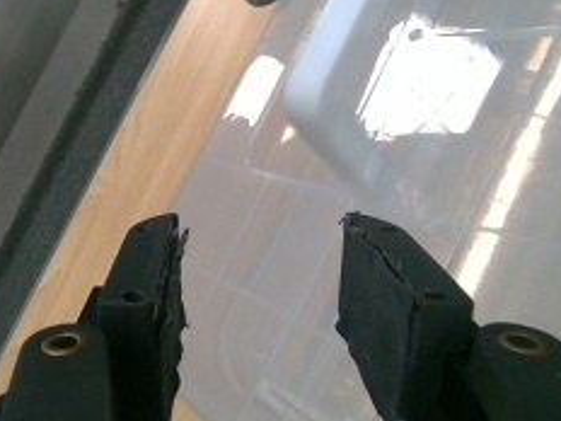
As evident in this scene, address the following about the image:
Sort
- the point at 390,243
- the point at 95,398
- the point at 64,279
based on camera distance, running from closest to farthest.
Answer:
the point at 95,398 < the point at 390,243 < the point at 64,279

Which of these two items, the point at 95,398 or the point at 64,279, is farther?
the point at 64,279

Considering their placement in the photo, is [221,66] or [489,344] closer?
[489,344]

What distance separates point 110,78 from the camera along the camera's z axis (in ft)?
4.703

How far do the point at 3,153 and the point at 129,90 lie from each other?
47.1 cm

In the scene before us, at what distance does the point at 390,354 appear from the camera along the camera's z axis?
85 millimetres

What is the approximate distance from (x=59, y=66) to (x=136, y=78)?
0.328 meters

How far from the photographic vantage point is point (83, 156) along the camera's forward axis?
4.521 ft

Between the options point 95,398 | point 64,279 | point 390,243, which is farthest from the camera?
point 64,279

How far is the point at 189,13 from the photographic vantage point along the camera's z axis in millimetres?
538

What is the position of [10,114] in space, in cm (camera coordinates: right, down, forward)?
(-84.5, -30.2, 155.5)

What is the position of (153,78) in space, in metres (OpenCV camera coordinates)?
(-0.130, -0.134, 0.526)

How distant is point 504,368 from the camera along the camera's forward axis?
68 mm

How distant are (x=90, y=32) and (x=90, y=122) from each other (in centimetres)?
31.9

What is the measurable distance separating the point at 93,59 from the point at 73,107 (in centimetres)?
15.9

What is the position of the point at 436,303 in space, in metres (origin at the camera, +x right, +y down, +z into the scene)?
(0.021, 0.013, 0.076)

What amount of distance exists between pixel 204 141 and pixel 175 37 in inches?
5.40

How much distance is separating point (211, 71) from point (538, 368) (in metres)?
0.468

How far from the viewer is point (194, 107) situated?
492 millimetres

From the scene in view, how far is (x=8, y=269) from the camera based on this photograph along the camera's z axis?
1343 millimetres

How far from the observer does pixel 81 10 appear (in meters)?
1.581

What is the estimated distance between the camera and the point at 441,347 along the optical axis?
0.078 m
